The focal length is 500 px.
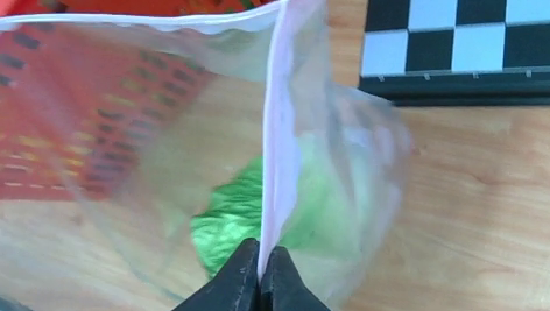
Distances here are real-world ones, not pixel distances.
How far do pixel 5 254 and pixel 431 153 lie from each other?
19.99 inches

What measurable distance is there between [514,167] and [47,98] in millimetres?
363

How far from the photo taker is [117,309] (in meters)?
0.507

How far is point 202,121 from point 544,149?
31.3cm

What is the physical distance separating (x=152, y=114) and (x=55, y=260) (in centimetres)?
21.2

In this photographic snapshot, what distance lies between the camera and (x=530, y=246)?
357 mm

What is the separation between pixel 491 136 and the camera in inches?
15.29

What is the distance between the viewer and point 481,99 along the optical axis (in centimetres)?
38.7

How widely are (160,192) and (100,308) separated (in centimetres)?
13.8

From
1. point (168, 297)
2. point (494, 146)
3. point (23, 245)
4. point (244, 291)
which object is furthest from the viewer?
point (23, 245)

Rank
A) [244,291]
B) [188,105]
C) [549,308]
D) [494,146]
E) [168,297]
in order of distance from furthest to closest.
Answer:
[188,105] → [168,297] → [494,146] → [549,308] → [244,291]

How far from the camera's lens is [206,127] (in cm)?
51.0

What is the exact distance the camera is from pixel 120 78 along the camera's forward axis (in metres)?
0.437

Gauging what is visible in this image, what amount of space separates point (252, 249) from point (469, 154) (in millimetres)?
305

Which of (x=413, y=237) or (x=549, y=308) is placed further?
(x=413, y=237)

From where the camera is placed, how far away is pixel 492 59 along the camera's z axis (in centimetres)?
36.6

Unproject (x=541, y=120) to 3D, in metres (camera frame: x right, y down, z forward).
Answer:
(0.201, -0.026, 0.375)

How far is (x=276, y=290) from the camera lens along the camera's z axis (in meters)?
0.100

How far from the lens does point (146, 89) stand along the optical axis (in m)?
0.470

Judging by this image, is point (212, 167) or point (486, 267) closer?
point (486, 267)

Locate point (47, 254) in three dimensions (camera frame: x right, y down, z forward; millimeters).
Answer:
(-261, 114, 569)

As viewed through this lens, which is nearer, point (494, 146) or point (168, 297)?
point (494, 146)

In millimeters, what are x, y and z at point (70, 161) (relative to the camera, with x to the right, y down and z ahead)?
(-188, 6, 463)
